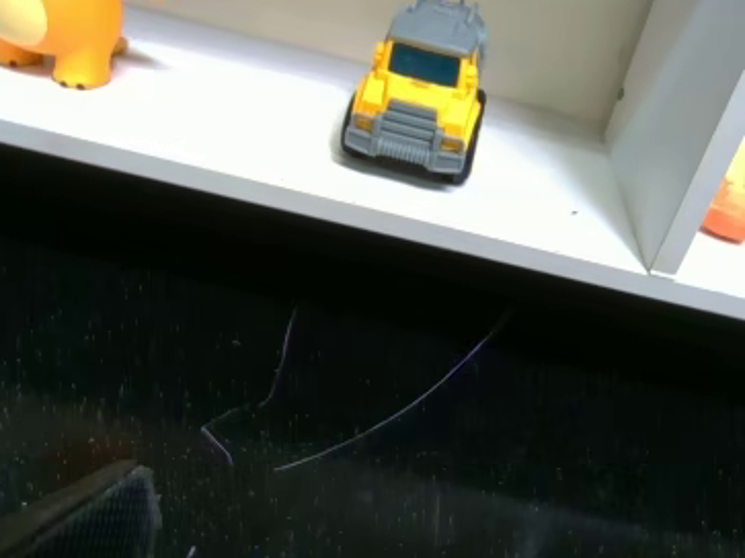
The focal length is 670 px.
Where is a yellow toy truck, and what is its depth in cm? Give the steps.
Position in the image: (419, 99)
Edges: (403, 160), (448, 2)
Apparent size = sqrt((448 - 403)^2 + (160 - 2)^2) = 164 px
Real size ≈ 7.4 cm
Distance from the camera = focal length * real size / apparent size = 670 * 7.4 / 164 = 30.2 cm
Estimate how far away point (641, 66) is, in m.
0.41
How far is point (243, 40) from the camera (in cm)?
43.8
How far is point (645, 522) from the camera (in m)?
0.30
